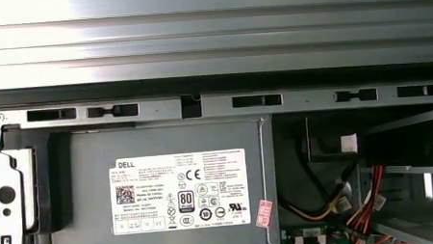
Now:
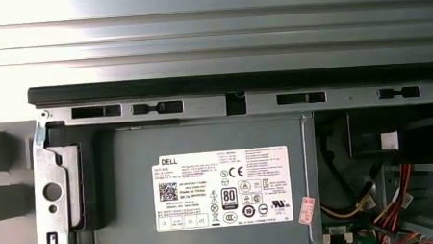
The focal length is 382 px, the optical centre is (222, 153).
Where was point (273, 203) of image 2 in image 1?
[230, 206]
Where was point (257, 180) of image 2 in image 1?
[214, 183]
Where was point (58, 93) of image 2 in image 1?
[13, 95]
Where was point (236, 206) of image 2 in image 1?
[193, 209]
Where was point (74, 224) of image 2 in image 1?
[28, 227]
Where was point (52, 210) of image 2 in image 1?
[6, 213]
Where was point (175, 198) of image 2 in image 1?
[132, 201]
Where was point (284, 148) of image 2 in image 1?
[241, 150]
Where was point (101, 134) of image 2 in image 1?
[58, 137]
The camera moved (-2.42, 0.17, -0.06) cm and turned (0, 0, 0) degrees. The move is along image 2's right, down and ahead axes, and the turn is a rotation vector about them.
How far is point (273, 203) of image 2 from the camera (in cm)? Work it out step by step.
Match in image 1: (230, 206)
Lens distortion: small
Corrected for the turn = (230, 206) rotated by (0, 0, 0) degrees = (230, 206)
Shift in x = 230 - 273 = -43 px
Pixels from centre = 230 - 222 = 8 px
Depth = (focal length * move right - pixels from centre * move ahead) / shift = (382 * (-2.42) - 8 * (-0.06)) / (-43) = (-924.44 - (-0.48)) / (-43) = -923.96 / (-43) = 21.5 cm
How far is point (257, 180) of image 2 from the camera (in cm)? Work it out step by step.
Match in image 1: (214, 183)
Lens distortion: small
Corrected for the turn = (214, 183) rotated by (0, 0, 0) degrees = (214, 183)
Shift in x = 214 - 257 = -43 px
Pixels from centre = 214 - 222 = -8 px
Depth = (focal length * move right - pixels from centre * move ahead) / shift = (382 * (-2.42) - (-8) * (-0.06)) / (-43) = (-924.44 - 0.48) / (-43) = -924.92 / (-43) = 21.5 cm
